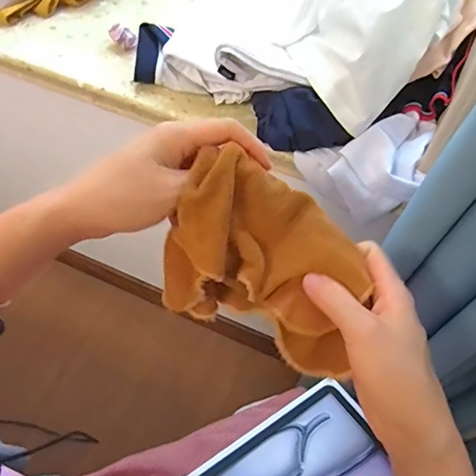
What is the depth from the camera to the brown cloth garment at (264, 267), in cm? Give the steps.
Edge pixels: (174, 211), (369, 303)
Real size parallel to the image plane ≈ 16.1 cm
Size in pixels = √((369 − 174)² + (303 − 211)²) = 216 px
Focal length ≈ 470 px
Depth = focal length × real size / size in pixels = 470 × 16.1 / 216 = 35.0 cm
